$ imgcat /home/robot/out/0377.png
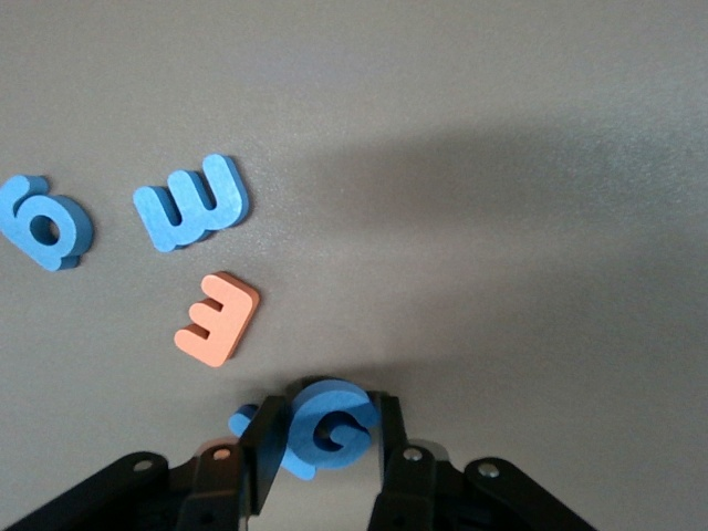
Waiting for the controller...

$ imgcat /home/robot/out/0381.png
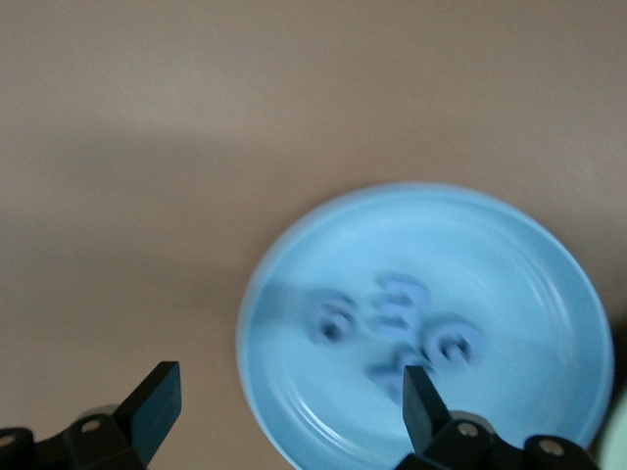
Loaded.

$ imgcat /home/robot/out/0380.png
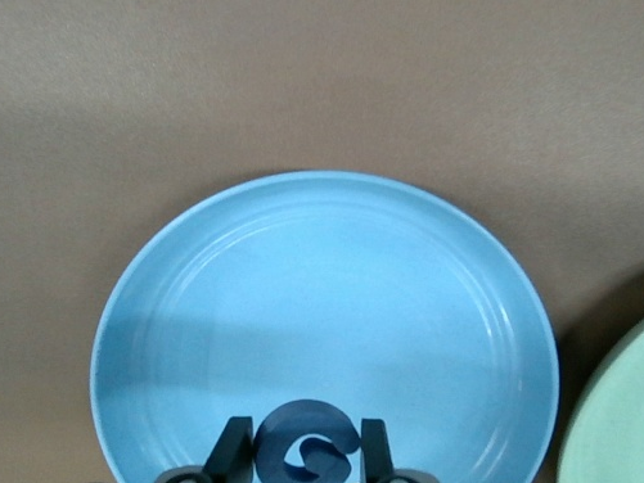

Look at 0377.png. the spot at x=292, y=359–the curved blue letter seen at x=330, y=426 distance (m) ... 0.027
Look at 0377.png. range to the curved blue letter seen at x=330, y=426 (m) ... 0.149
